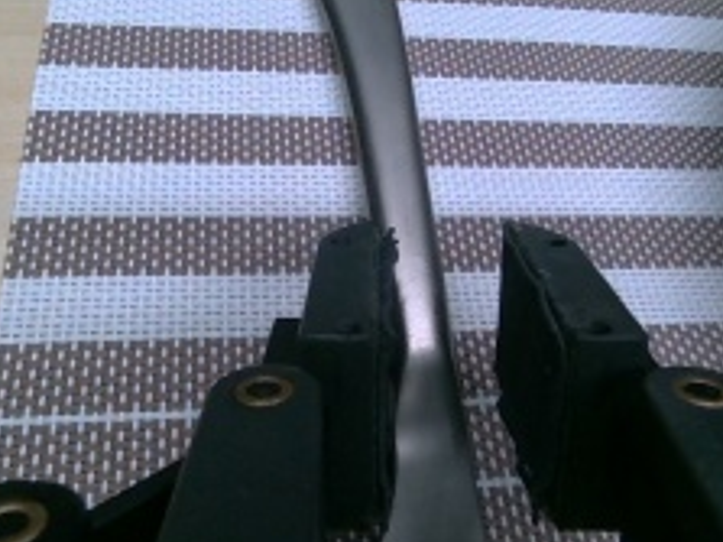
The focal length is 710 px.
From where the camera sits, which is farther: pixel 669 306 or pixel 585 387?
pixel 669 306

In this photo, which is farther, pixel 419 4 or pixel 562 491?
pixel 419 4

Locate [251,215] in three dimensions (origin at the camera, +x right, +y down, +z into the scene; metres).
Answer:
(-0.019, -0.010, 0.124)

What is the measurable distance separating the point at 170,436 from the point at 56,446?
1.6cm

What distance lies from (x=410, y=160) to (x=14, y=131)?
0.07m

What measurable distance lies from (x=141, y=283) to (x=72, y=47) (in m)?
0.05

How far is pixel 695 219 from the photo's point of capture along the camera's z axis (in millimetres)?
134

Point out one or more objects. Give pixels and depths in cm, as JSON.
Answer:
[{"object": "dark metal utensil", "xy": [380, 105], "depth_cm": 13.1}, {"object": "striped placemat", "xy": [189, 170], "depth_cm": 12.7}]

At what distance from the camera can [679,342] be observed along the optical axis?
119 millimetres

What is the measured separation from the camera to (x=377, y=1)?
143 millimetres

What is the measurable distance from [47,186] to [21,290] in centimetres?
2.0

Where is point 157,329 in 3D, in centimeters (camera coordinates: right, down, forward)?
(-3.2, 0.9, 11.2)

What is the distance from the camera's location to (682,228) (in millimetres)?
133

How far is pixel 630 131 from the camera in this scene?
14.3 centimetres

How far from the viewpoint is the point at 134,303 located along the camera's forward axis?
0.11 metres

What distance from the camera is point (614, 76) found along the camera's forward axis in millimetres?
150

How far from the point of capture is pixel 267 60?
14.1cm

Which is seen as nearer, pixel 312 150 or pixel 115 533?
pixel 115 533
